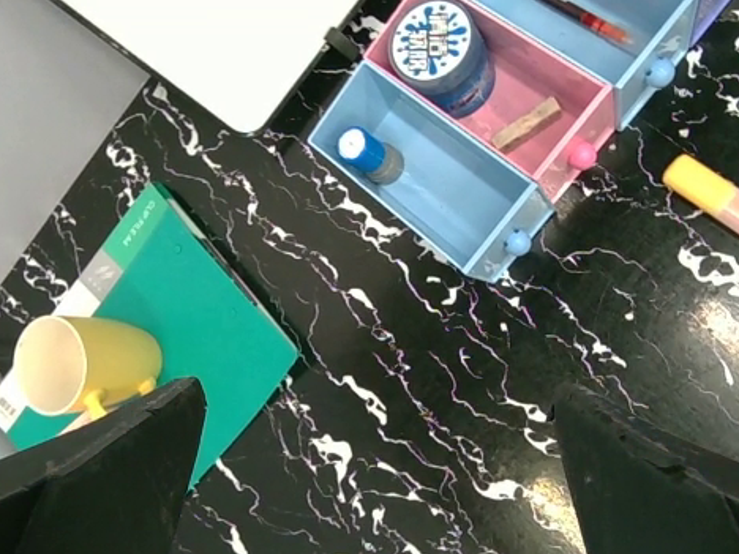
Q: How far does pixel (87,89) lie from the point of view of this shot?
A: 61.3 cm from the camera.
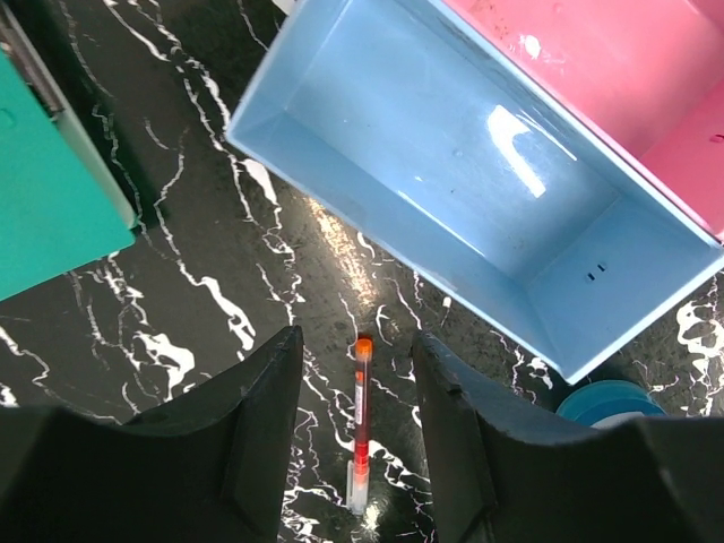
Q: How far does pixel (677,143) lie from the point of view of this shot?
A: 20.1 cm from the camera.
